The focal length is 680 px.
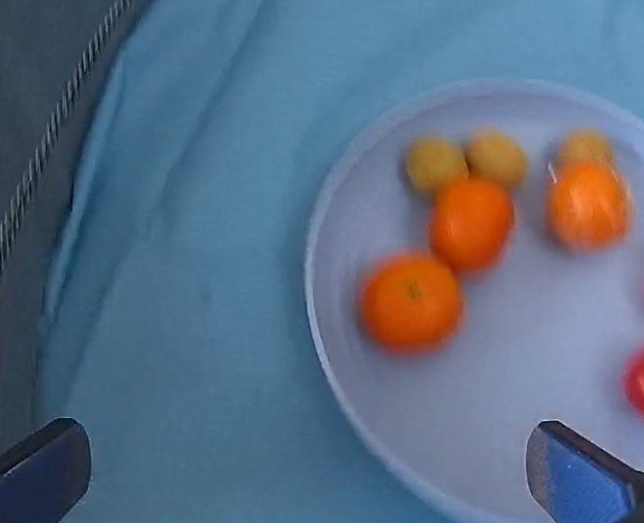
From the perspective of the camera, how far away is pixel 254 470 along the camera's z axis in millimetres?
232

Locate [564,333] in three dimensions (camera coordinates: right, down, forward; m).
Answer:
(0.096, 0.028, 0.252)

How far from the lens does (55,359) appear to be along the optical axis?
250mm

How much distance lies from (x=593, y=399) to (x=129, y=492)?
17.8cm

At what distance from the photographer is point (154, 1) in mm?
321

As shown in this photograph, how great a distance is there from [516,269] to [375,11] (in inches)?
6.25

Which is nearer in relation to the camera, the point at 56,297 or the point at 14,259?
the point at 14,259

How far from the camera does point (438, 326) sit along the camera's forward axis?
233 mm

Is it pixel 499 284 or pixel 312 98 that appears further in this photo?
pixel 312 98

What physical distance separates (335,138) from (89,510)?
0.613 ft

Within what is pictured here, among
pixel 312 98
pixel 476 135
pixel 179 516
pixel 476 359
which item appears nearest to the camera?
pixel 179 516

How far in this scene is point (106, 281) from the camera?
0.265 m

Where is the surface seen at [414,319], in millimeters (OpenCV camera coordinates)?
(32, 20, 231)

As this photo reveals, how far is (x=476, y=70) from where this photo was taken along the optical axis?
1.033ft

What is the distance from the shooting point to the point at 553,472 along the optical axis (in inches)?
4.82

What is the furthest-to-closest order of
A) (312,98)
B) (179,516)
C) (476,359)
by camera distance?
1. (312,98)
2. (476,359)
3. (179,516)

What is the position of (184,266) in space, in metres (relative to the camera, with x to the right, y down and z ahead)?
(-0.055, 0.002, 0.268)

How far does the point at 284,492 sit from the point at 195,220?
11.7 cm

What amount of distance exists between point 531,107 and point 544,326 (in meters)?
0.100

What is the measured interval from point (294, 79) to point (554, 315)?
162mm

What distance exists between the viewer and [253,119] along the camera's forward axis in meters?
0.302

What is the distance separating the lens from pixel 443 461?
227mm
